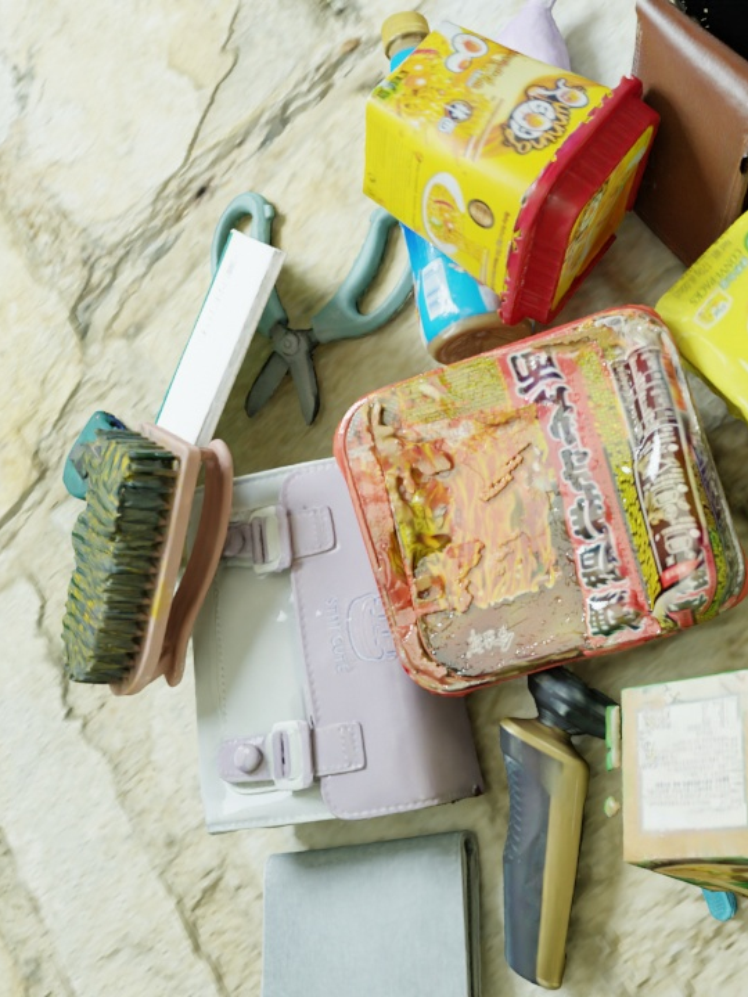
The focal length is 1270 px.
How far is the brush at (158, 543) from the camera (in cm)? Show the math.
Opposite edges: (149, 424), (142, 689)
Actual size across the line of sight ≈ 14.0 cm
Apparent size = sqrt((149 - 142)^2 + (689 - 424)^2) = 265 px
Distance from the camera = focal length * actual size / apparent size = 1270 * 14.0 / 265 = 67.1 cm
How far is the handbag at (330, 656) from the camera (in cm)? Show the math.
Opposite edges: (330, 458), (330, 820)
Actual size across the line of sight ≈ 20.2 cm
Apparent size = 820 - 458 = 362 px
Distance from the camera = focal length * actual size / apparent size = 1270 * 20.2 / 362 = 70.9 cm
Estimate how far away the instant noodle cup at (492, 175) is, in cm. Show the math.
Opposite edges: (407, 55), (609, 242)
Actual size across the line of sight ≈ 14.3 cm
Apparent size = sqrt((609 - 407)^2 + (242 - 55)^2) = 275 px
Distance from the camera = focal length * actual size / apparent size = 1270 * 14.3 / 275 = 66.0 cm
